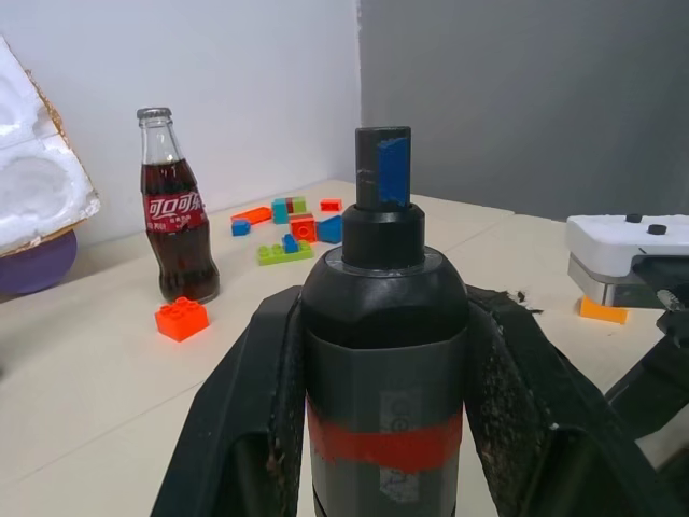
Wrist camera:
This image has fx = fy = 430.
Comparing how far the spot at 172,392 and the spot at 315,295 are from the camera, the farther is the spot at 172,392.
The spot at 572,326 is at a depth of 33.7 cm.
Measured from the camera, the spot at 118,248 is 59.1 cm away.
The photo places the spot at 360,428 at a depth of 8.0 cm.
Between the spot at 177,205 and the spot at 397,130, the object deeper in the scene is the spot at 177,205.
